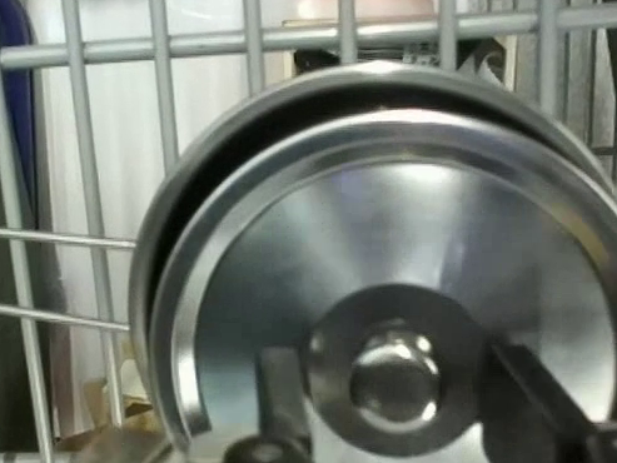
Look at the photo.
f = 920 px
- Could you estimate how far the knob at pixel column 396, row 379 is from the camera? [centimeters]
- It's 17.4 centimeters away.
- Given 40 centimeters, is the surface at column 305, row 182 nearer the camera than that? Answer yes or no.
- yes
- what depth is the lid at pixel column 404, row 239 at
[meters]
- It's 0.175 meters away.
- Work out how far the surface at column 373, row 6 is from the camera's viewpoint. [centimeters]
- The camera is 60.5 centimeters from the surface at column 373, row 6.
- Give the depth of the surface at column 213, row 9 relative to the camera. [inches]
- Estimated at 23.9 inches.
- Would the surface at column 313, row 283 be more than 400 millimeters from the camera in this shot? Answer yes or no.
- no
